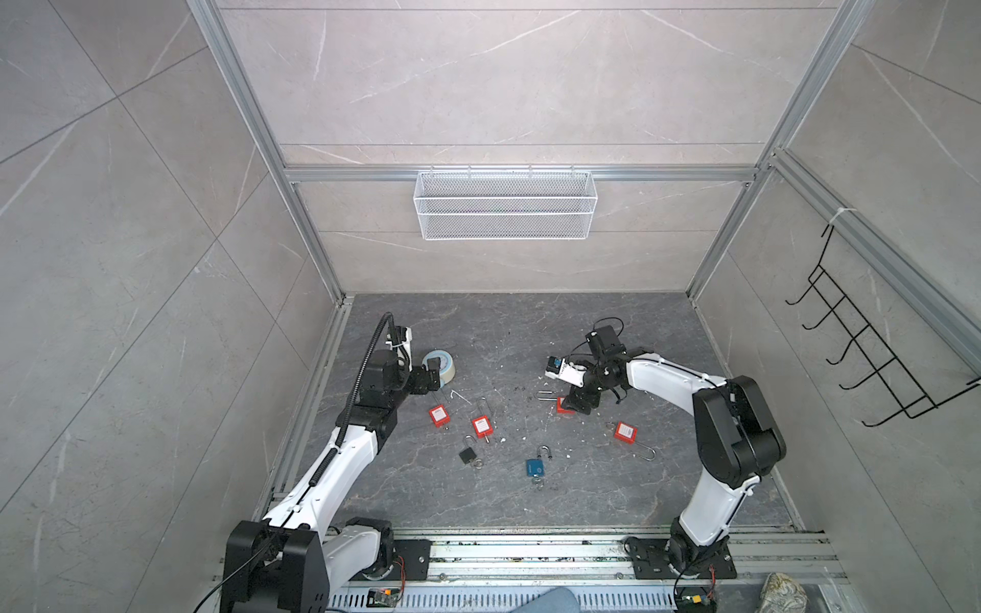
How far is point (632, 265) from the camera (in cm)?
119.5
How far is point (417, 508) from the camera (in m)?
0.819
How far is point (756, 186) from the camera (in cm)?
95.2
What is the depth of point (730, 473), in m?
0.491
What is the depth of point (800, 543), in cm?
78.5
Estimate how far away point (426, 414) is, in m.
0.956
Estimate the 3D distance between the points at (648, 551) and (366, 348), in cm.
86.6
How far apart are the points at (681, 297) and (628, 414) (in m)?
0.515
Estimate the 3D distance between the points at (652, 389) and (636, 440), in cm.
32.0
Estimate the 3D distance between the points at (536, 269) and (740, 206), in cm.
58.4
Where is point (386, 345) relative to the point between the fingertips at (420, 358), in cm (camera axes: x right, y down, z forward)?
-4.2, -3.7, -12.2
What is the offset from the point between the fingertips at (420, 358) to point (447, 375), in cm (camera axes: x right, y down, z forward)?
4.3, 5.7, 12.8
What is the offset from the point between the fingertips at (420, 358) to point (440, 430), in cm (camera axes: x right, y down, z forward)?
3.3, 18.8, 7.4
